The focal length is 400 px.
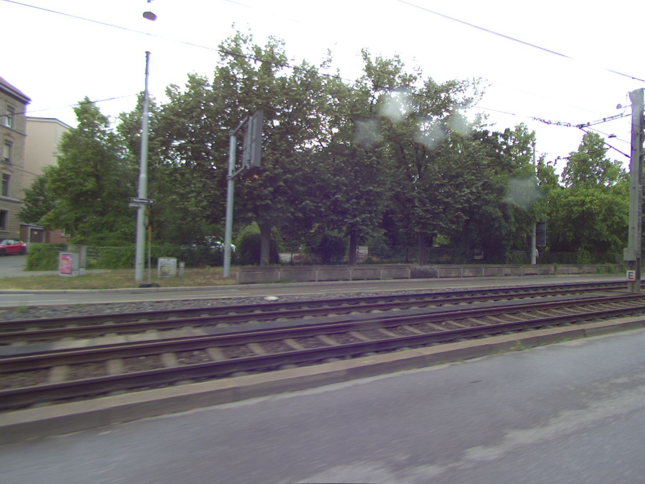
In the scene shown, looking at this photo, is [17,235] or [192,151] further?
[17,235]

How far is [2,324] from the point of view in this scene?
7.87 metres

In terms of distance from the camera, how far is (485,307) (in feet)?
35.0

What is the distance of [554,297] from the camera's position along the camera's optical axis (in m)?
12.4

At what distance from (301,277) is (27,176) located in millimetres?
43933

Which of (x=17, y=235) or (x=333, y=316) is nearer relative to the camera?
(x=333, y=316)

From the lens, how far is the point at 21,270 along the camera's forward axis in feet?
69.9

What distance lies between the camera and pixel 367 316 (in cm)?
888

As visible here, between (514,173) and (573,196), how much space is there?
873 cm

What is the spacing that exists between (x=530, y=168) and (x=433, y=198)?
839 centimetres

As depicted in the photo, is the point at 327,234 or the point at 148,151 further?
the point at 327,234

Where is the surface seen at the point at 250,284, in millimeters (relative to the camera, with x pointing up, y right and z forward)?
(-1952, -3409, 18897)

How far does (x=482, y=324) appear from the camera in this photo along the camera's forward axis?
862 centimetres

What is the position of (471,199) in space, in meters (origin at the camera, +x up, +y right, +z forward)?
(2.75, 10.11, 26.60)

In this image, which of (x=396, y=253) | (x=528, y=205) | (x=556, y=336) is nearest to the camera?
(x=556, y=336)

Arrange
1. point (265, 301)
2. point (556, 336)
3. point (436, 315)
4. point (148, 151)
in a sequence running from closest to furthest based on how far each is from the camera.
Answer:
point (556, 336)
point (436, 315)
point (265, 301)
point (148, 151)

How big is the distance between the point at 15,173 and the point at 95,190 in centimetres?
2353

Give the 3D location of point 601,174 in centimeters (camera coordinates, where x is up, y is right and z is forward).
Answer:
(617, 2674, 3707)

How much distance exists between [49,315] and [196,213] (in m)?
13.3

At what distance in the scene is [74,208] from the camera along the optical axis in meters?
25.2

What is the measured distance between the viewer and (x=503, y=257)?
32422mm

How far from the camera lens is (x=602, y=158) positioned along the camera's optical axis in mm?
35989

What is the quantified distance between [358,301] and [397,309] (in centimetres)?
163
